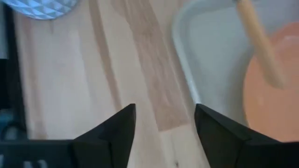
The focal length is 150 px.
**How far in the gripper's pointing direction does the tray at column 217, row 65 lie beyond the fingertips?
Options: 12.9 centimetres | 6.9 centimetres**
12.9 centimetres

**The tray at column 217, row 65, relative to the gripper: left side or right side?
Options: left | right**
right

